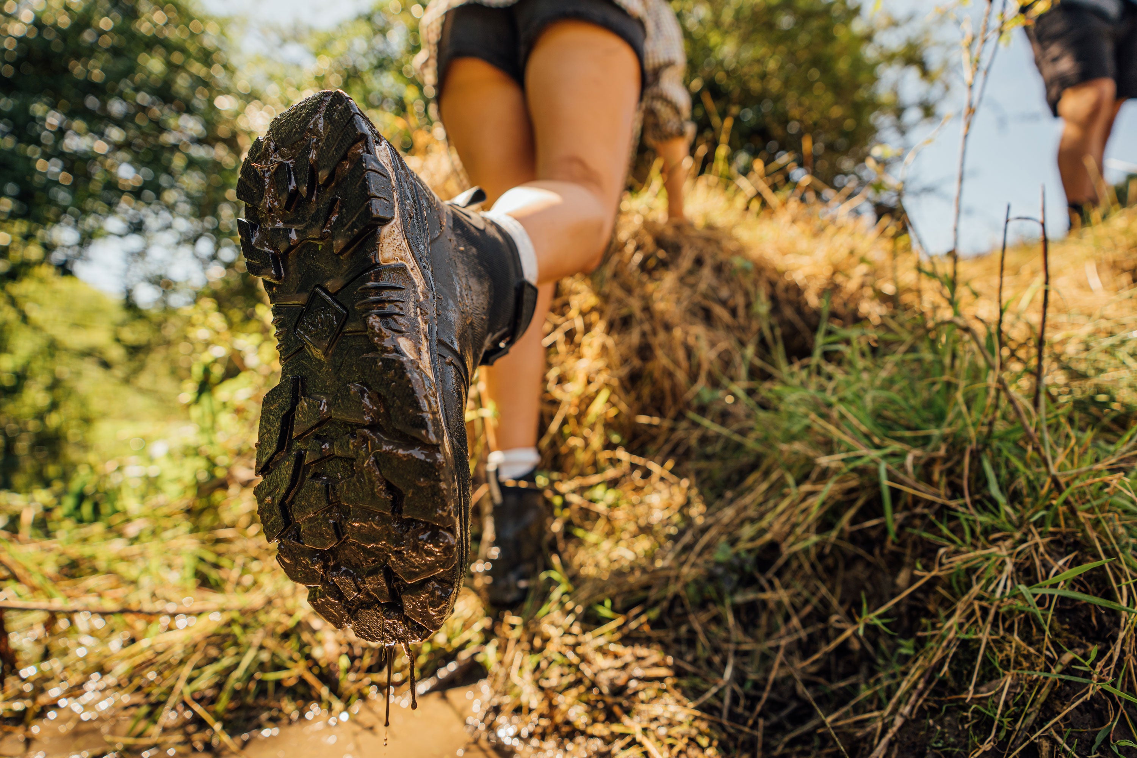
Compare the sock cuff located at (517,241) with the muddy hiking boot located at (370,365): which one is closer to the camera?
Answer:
the muddy hiking boot
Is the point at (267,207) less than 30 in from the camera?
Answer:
yep
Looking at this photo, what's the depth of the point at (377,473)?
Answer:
approximately 13.0 in
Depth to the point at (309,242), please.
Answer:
approximately 13.8 in
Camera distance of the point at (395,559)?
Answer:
approximately 13.4 in
